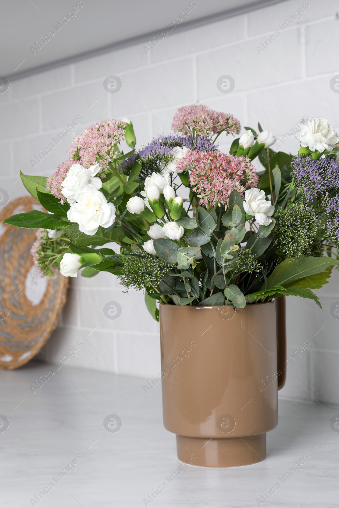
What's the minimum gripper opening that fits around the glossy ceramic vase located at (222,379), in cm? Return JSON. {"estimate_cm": 15.0}
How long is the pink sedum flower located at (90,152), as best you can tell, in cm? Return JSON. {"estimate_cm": 12.3}
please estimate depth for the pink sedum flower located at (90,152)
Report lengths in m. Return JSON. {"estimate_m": 0.928}
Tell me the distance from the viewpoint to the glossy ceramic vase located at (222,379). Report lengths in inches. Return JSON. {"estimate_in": 37.7}
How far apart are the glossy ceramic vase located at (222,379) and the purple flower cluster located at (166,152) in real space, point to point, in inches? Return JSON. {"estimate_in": 11.3}
